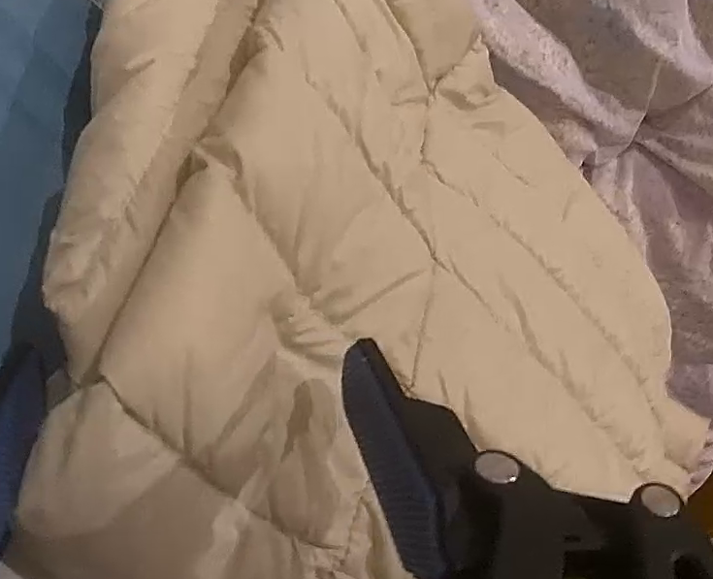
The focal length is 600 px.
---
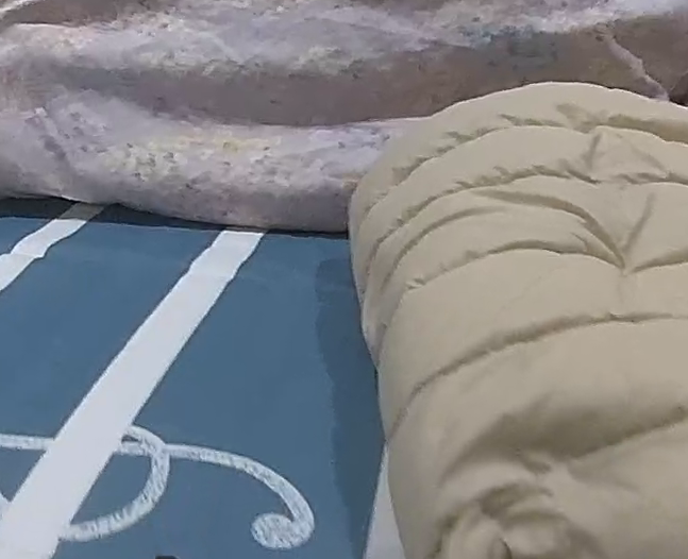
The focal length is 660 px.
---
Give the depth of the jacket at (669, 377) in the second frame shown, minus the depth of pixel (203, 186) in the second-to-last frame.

35mm

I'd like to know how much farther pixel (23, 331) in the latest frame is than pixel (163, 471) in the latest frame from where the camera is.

~79mm

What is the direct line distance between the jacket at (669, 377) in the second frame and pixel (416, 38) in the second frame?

~309mm

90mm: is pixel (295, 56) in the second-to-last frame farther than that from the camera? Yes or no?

yes

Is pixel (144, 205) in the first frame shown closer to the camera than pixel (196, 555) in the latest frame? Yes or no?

yes

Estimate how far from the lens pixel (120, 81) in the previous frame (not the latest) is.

~135mm

